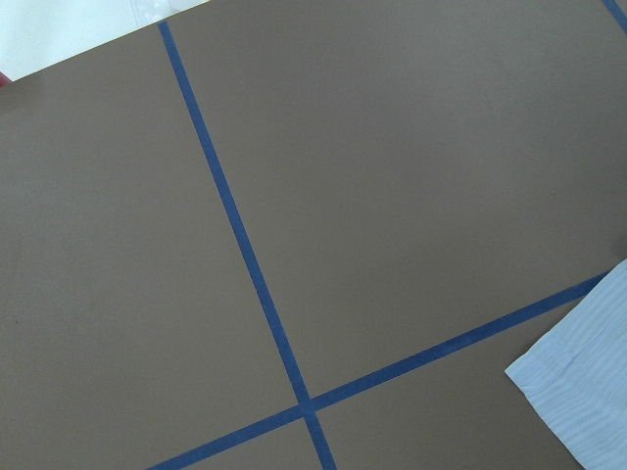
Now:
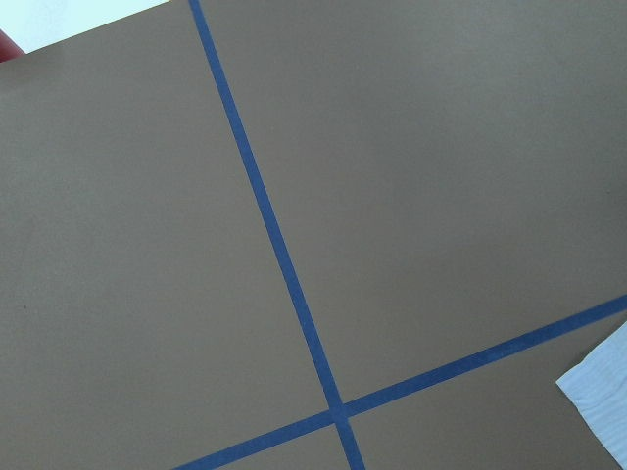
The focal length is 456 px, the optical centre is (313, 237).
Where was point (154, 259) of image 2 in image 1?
[134, 273]
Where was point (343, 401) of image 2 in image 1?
[310, 397]
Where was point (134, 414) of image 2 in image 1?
[120, 416]
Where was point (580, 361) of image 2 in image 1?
[525, 352]
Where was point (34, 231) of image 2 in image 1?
[22, 250]
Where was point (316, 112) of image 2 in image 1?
[281, 128]
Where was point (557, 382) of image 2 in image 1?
[506, 371]
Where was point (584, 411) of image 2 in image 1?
[530, 397]
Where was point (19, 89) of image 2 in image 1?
[3, 117]
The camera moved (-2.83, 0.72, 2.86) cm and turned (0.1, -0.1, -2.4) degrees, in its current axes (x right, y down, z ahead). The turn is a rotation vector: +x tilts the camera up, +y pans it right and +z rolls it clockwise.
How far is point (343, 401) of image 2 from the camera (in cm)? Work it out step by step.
In image 1: (310, 397)
Lens distortion: small
Corrected for the turn = (310, 397) rotated by (-0.1, 0.1, 2.4) degrees = (304, 398)
Shift in x = 304 - 343 = -39 px
Pixels from centre = 304 - 313 = -9 px
Depth = (focal length * move right - pixels from centre * move ahead) / shift = (456 * (-2.83) - (-9) * 2.86) / (-39) = (-1290.48 - (-25.74)) / (-39) = -1264.74 / (-39) = 32.4 cm
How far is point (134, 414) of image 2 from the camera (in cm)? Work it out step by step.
In image 1: (120, 416)
Lens distortion: small
Corrected for the turn = (120, 416) rotated by (-0.1, 0.1, 2.4) degrees = (113, 409)
Shift in x = 113 - 134 = -21 px
Pixels from centre = 113 - 313 = -200 px
Depth = (focal length * move right - pixels from centre * move ahead) / shift = (456 * (-2.83) - (-200) * 2.86) / (-21) = (-1290.48 - (-572)) / (-21) = -718.48 / (-21) = 34.2 cm
